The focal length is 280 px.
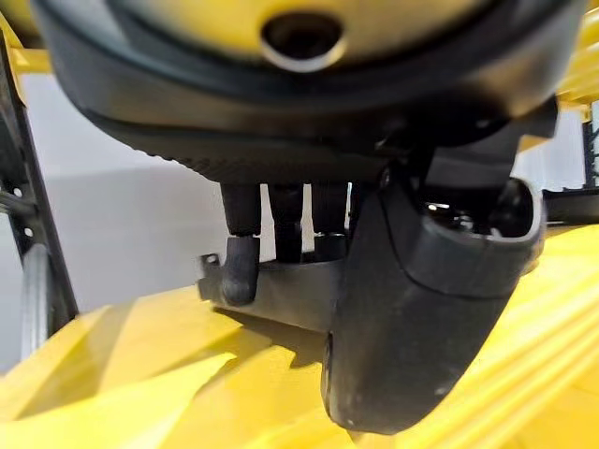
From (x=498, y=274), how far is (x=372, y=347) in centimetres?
3.2

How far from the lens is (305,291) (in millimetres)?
115

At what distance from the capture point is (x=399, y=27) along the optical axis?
1.63 inches

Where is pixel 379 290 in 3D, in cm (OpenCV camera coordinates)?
(1.5, 1.2, 6.2)

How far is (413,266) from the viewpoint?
5.3 cm

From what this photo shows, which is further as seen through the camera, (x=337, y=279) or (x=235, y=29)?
(x=337, y=279)

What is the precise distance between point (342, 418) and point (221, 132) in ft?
0.287

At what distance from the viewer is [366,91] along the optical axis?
51 millimetres

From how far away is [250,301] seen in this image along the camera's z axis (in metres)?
0.140

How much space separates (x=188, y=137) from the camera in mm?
61

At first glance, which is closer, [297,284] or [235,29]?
[235,29]

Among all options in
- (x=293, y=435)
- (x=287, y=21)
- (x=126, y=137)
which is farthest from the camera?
(x=293, y=435)

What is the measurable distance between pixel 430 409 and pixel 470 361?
22 millimetres

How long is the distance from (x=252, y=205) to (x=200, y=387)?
94mm

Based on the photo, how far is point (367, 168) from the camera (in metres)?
0.069

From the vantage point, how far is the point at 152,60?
0.150ft

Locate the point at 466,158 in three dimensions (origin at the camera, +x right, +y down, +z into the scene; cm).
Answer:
(3.1, -1.6, 5.7)

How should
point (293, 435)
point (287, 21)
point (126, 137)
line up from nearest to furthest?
1. point (287, 21)
2. point (126, 137)
3. point (293, 435)

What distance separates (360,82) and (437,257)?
0.034 metres

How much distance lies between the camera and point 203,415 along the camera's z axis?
0.121 metres

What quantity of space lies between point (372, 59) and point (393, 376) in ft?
0.226

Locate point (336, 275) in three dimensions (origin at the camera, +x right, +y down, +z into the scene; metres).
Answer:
(0.009, 0.014, 0.103)

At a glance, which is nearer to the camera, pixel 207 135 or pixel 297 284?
pixel 207 135
